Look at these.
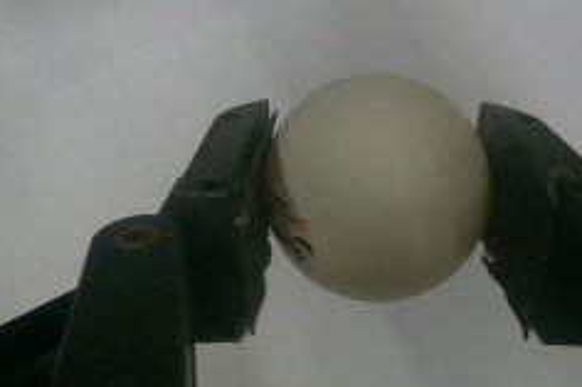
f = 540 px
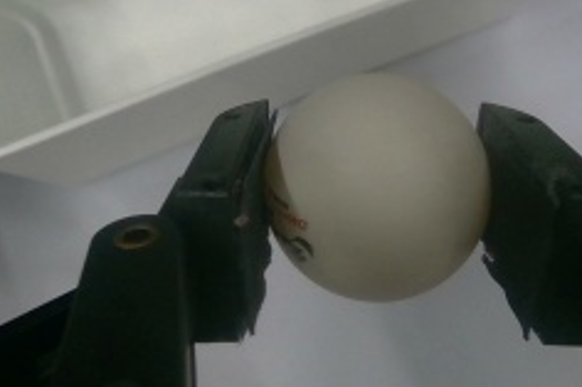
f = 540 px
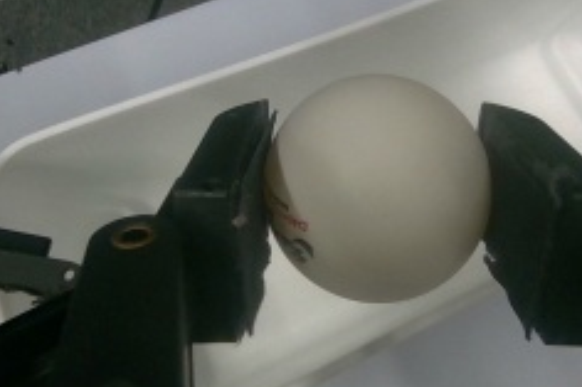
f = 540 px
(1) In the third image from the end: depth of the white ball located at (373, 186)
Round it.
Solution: 8 cm
